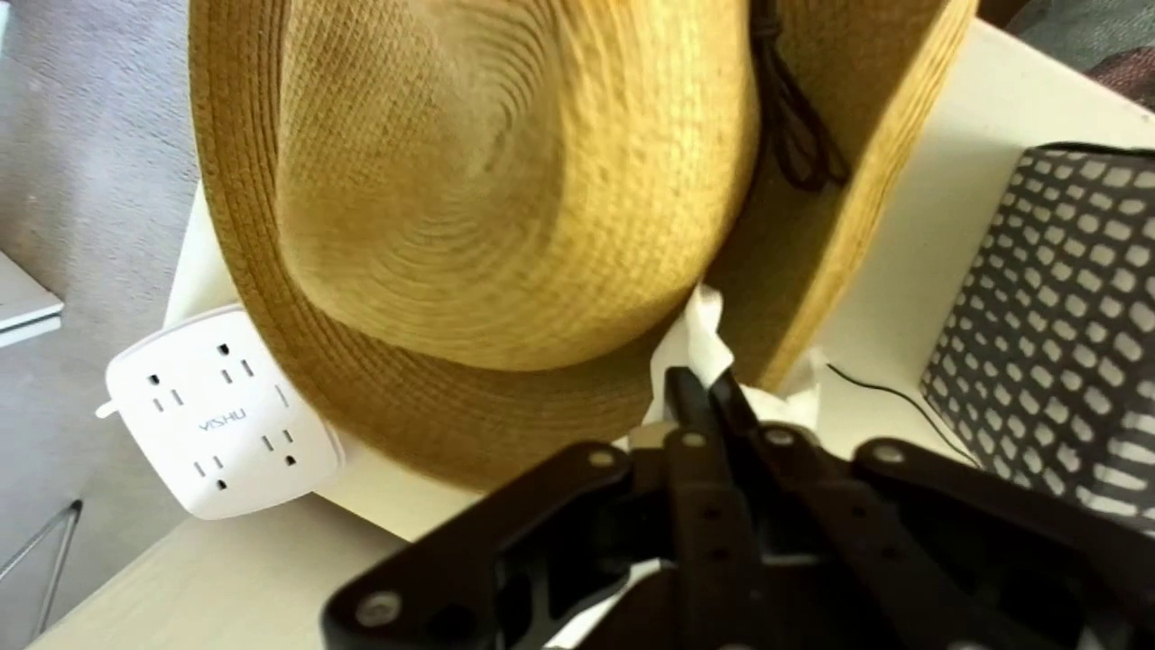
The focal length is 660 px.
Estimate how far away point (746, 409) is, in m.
0.143
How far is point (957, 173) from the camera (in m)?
0.276
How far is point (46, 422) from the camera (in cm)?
124.7
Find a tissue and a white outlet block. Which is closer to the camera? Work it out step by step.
Tissue: at (704, 348), depth ≈ 16.2 cm
White outlet block: at (226, 411), depth ≈ 32.2 cm
Depths: 16.2 < 32.2
Answer: tissue
